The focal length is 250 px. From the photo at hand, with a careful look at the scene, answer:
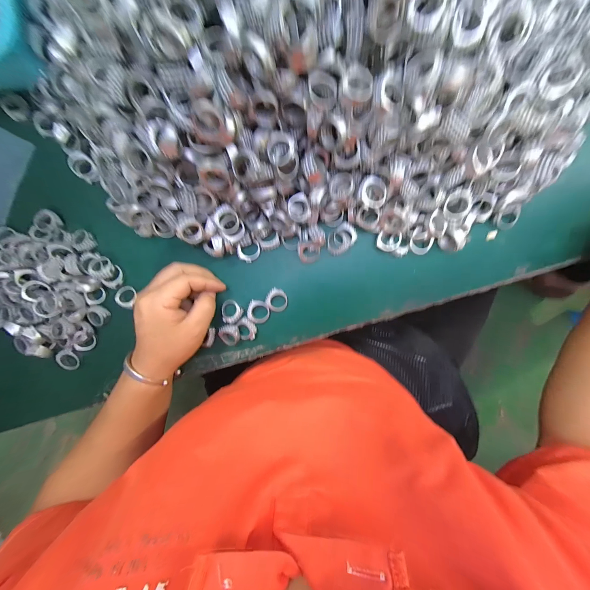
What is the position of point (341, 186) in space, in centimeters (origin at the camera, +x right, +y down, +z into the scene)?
(4.3, -9.9, 22.8)

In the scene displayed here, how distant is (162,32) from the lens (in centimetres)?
16.6

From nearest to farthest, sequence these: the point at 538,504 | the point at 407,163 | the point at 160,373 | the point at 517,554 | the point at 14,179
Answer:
the point at 517,554, the point at 538,504, the point at 407,163, the point at 160,373, the point at 14,179

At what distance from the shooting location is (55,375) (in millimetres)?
403

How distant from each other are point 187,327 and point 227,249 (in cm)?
8.9

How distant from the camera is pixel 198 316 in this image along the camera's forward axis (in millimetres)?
246

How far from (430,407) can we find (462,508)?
186 mm

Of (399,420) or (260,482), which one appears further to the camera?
(399,420)

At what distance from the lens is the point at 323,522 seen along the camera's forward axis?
15.9 centimetres

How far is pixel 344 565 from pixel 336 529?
3.0 cm

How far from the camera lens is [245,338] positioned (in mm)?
285

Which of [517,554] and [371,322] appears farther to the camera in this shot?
[371,322]

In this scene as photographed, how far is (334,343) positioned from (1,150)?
0.46 m

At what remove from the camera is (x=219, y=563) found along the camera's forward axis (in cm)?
12.8

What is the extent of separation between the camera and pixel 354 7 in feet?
0.56

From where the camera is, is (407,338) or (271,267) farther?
(407,338)

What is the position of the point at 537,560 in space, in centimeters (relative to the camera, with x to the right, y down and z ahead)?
(12.8, 14.0, 13.2)

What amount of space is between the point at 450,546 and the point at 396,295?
196mm

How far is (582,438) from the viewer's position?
0.746ft

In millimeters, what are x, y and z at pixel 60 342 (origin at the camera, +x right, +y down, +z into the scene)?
(-281, 57, 301)

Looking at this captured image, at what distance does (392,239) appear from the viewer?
0.26 meters

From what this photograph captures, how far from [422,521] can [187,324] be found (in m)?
0.23

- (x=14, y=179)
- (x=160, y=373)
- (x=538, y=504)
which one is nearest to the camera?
(x=538, y=504)
